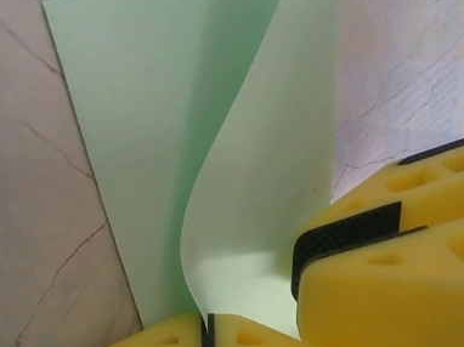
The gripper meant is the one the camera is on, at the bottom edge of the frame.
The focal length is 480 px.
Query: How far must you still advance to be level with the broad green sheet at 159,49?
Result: Approximately 0.012 m.
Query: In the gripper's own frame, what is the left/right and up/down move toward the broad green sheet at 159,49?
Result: Left: 0.008 m, then up: 0.054 m.
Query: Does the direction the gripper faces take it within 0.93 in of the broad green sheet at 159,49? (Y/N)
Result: N
